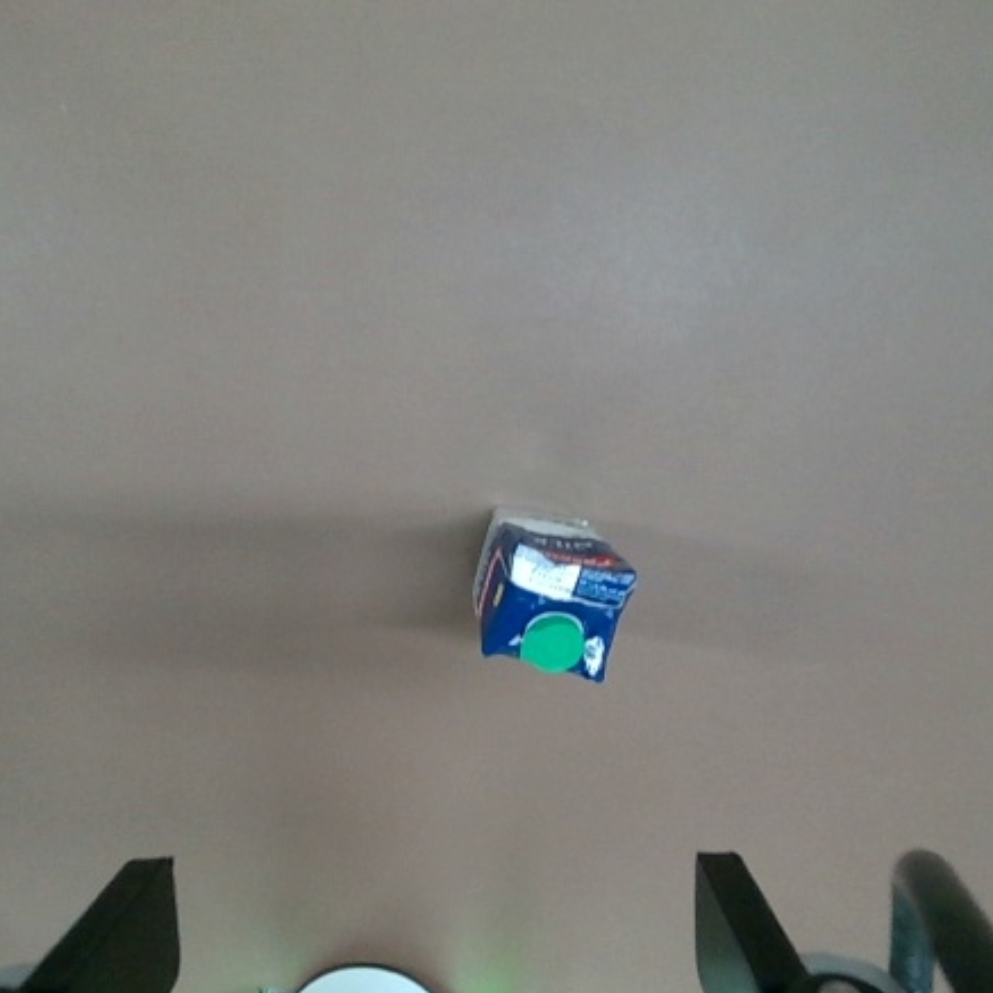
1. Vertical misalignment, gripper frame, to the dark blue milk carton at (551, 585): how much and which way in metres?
Up by 0.006 metres
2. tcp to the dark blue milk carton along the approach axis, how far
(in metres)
0.300 metres
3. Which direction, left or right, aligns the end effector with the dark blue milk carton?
Right
